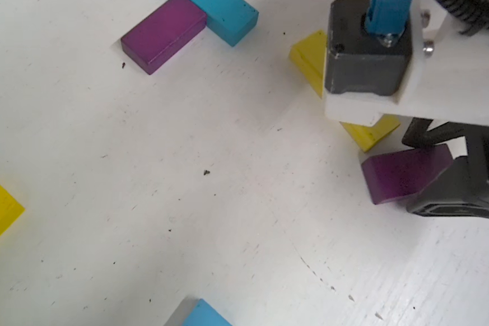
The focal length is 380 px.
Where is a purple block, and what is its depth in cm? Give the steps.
Pixel: (176, 21)
Endpoints: (132, 59), (194, 4)
Size in the image = √((194 - 132)² + (59 - 4)²) = 83 px
Actual size ≈ 6.2 cm
Distance = focal length · actual size / size in the image = 380 · 6.2 / 83 = 28.4 cm
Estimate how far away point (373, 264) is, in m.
0.238
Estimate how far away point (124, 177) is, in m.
0.242
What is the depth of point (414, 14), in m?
0.161
